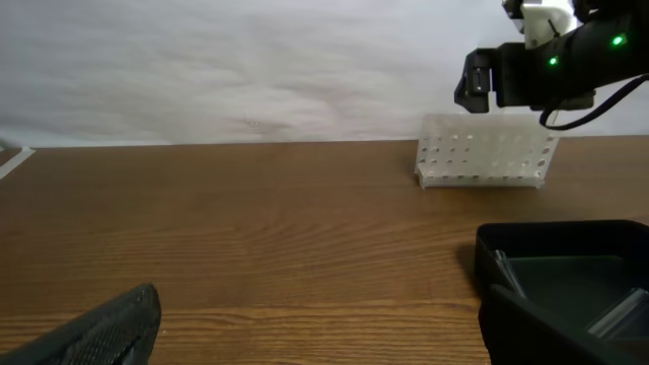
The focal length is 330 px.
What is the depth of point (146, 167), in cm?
55.4
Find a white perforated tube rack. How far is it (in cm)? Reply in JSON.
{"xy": [483, 150], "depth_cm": 46.0}
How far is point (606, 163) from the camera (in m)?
0.546
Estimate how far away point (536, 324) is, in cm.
7.4
